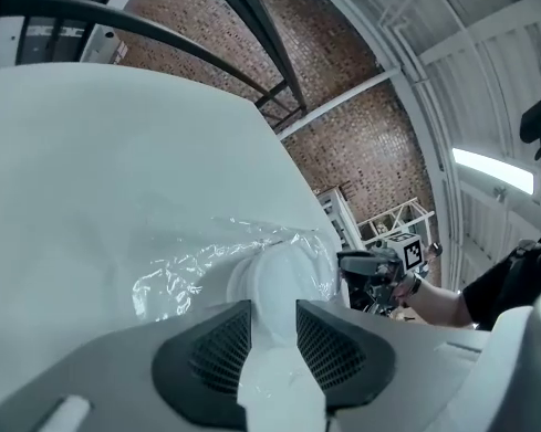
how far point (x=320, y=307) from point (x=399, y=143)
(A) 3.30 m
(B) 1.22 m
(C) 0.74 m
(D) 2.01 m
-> A
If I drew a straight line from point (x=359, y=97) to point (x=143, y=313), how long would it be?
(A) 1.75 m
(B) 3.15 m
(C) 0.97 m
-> B
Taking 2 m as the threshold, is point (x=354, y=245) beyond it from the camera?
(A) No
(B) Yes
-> A
